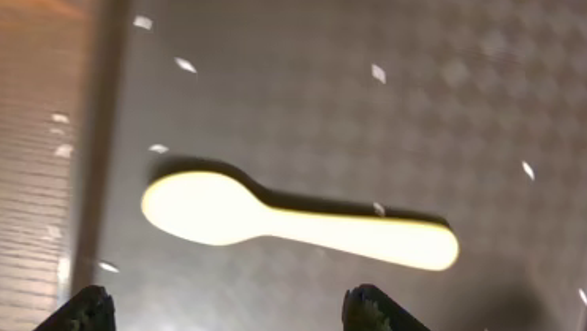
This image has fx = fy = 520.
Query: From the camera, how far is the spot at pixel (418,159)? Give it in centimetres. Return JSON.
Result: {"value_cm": 27.4}
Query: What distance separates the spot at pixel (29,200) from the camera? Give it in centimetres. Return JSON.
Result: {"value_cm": 23.0}
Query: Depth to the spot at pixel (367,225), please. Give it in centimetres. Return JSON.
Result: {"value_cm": 26.6}
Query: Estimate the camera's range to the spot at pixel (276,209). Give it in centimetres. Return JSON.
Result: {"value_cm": 25.2}
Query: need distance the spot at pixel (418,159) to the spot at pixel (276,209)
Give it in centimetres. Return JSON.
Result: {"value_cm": 7.9}
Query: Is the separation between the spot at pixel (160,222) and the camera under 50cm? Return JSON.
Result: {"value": true}
